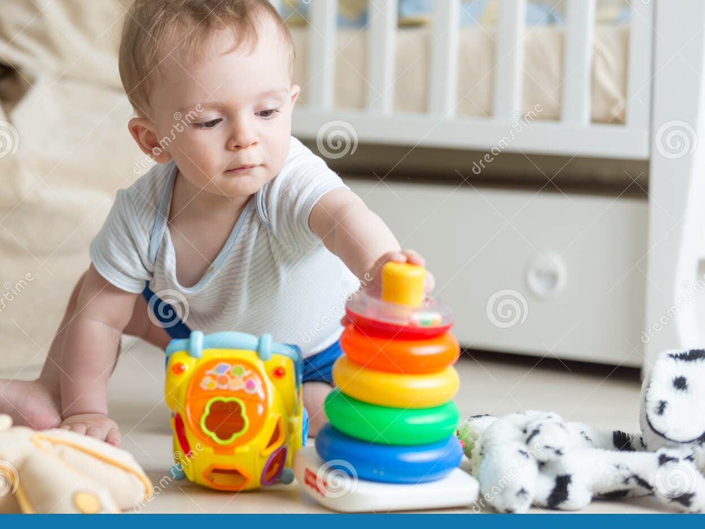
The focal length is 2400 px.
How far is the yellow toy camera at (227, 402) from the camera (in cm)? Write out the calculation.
Edge pixels: (236, 332), (236, 491)
Actual size ≈ 14.5 cm
Size in the image = 491 - 332 = 159 px
Distance from the camera = focal length * actual size / size in the image = 2400 * 14.5 / 159 = 218.9 cm
